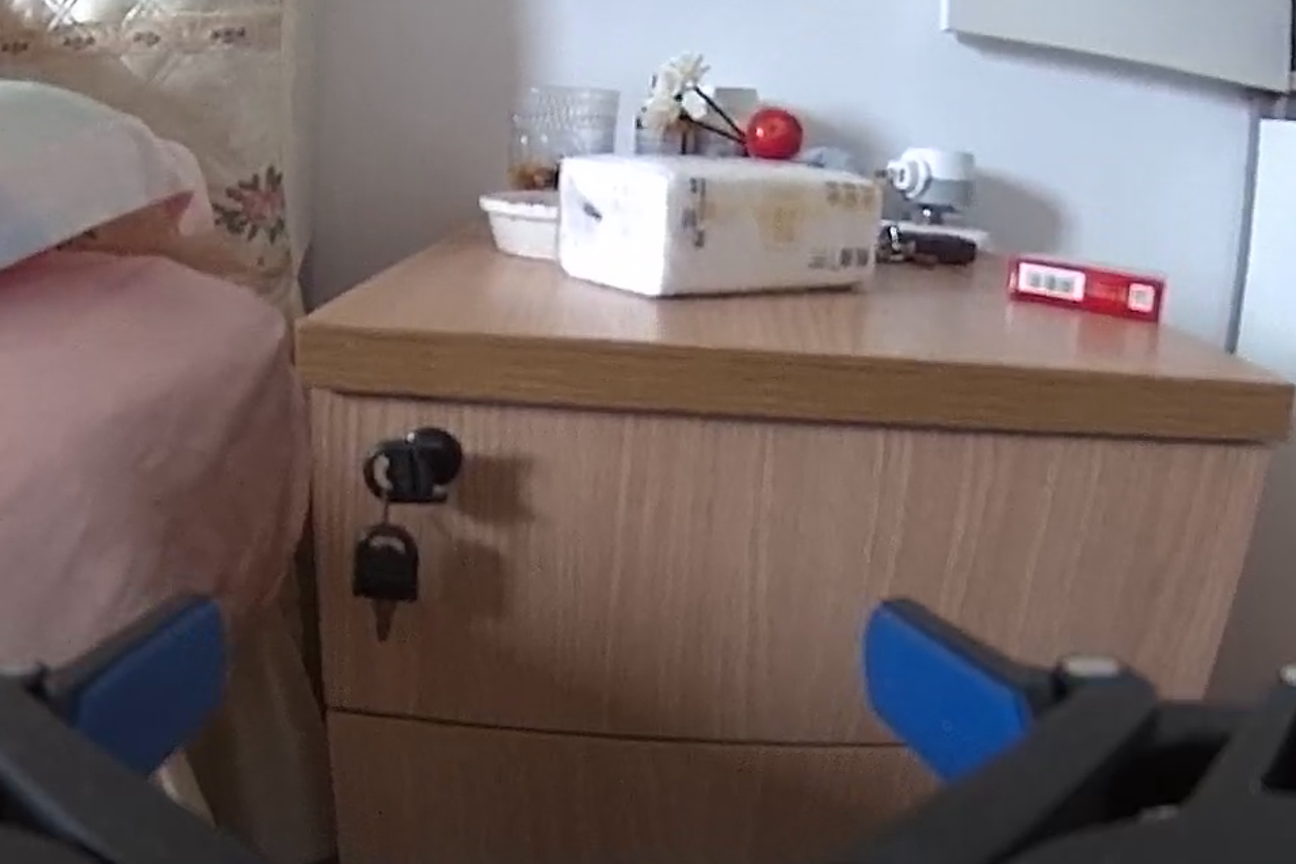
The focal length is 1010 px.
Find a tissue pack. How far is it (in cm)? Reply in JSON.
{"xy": [719, 240], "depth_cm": 42.9}
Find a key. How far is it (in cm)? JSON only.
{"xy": [385, 563], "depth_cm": 36.1}
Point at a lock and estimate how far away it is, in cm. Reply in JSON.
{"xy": [415, 464], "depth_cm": 35.4}
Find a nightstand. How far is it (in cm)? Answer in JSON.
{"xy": [785, 339], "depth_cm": 35.9}
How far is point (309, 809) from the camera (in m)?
0.559
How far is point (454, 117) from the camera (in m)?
0.775
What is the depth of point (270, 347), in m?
0.589
